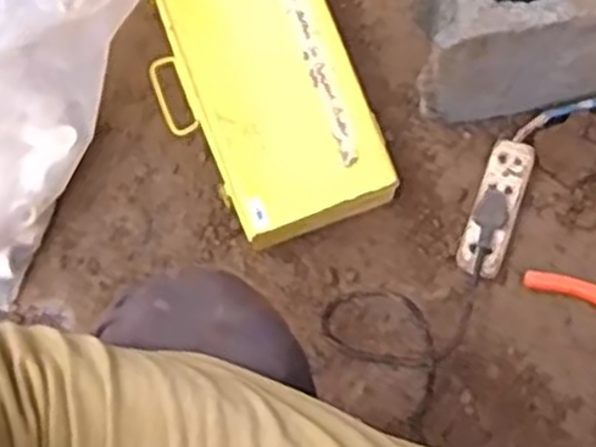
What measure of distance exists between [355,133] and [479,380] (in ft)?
0.895

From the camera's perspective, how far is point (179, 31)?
896mm

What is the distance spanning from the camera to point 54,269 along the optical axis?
3.107ft

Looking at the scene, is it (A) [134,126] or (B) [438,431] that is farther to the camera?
(A) [134,126]

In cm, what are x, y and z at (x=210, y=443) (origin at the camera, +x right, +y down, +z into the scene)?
(-3.7, 9.5, 37.7)

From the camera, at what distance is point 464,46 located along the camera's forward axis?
77.7cm

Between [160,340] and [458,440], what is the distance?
1.601ft

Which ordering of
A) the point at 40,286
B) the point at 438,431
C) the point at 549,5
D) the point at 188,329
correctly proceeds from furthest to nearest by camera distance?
1. the point at 40,286
2. the point at 438,431
3. the point at 549,5
4. the point at 188,329

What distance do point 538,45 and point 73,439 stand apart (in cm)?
58.5

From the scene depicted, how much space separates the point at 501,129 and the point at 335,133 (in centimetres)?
19.0

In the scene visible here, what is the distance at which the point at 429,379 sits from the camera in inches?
33.74

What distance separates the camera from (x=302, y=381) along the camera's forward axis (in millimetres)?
477

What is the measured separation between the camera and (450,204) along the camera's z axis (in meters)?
0.918

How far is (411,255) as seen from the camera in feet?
2.991

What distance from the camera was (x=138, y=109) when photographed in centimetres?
96.9

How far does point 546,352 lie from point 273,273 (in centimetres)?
28.8

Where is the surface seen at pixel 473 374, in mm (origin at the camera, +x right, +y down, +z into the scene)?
(174, 150, 857)

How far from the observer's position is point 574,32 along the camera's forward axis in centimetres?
78.8

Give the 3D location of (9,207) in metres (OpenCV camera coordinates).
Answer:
(-0.285, -0.015, 0.882)

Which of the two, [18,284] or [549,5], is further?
[18,284]

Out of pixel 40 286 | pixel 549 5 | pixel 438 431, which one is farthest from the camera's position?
pixel 40 286

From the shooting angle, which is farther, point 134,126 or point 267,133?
point 134,126

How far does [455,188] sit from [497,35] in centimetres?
20.4
